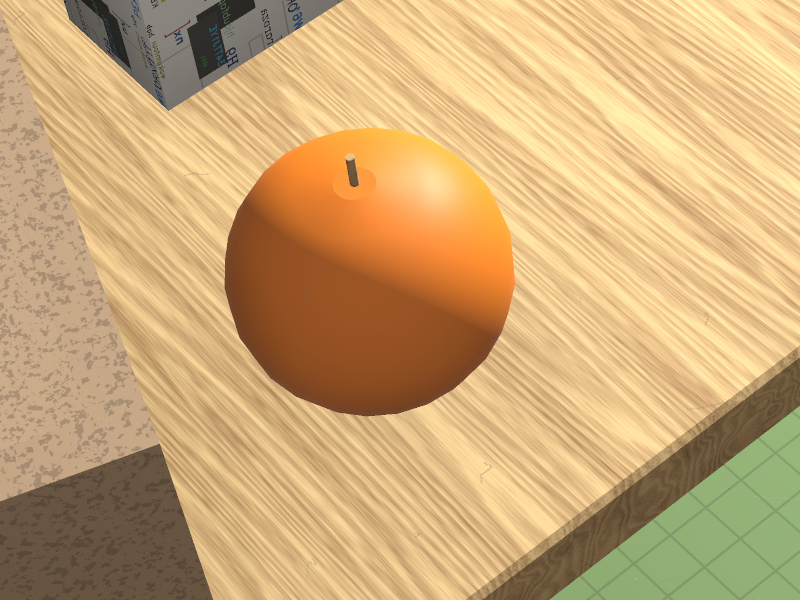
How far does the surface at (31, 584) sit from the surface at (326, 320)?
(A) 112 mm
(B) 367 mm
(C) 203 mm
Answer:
A
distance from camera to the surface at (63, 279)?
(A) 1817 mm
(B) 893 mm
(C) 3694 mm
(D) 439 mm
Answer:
D
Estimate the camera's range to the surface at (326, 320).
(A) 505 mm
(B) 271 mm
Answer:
A
